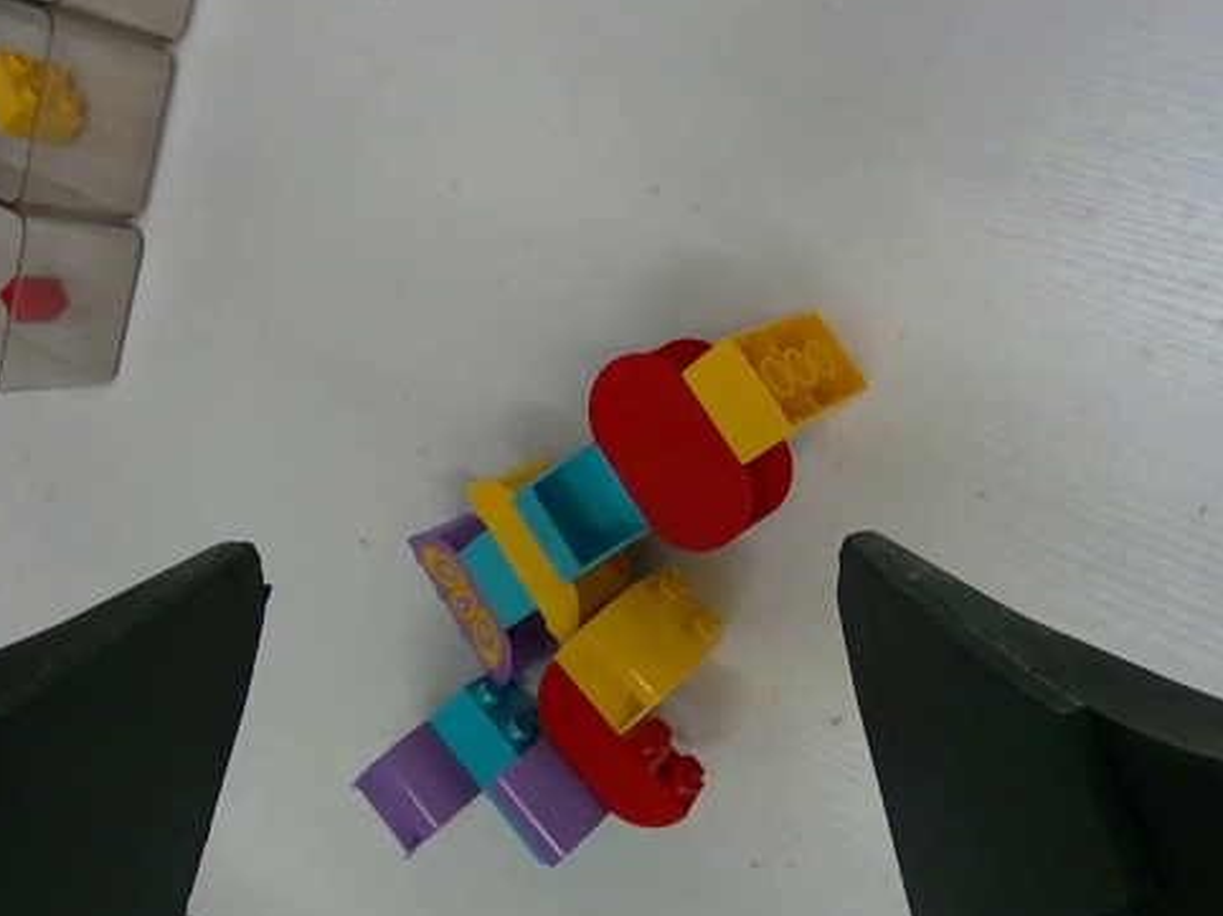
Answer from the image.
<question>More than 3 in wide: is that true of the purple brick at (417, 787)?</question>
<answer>no</answer>
